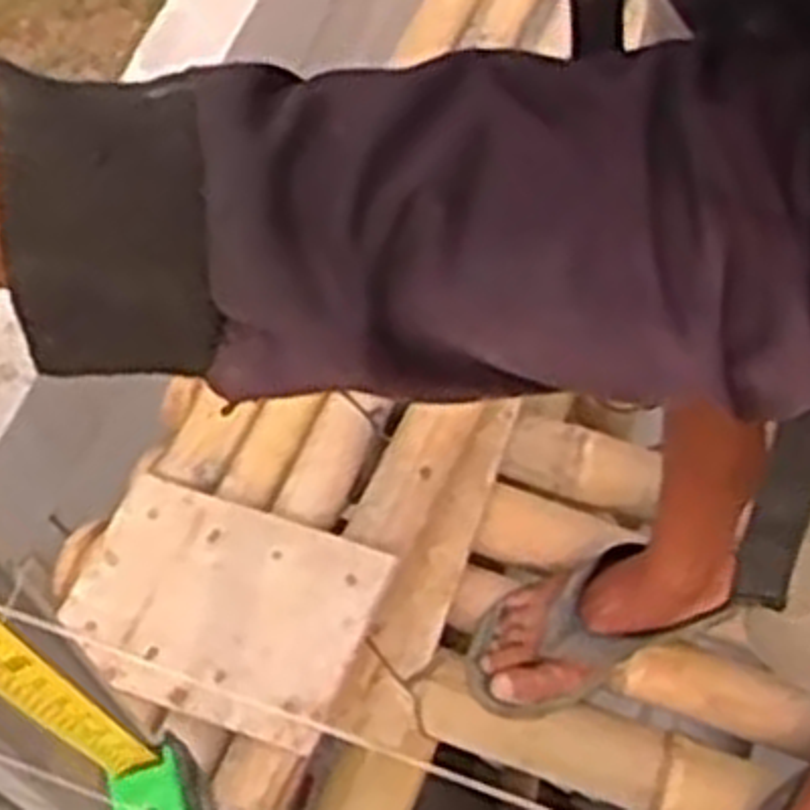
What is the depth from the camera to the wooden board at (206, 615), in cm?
114.9
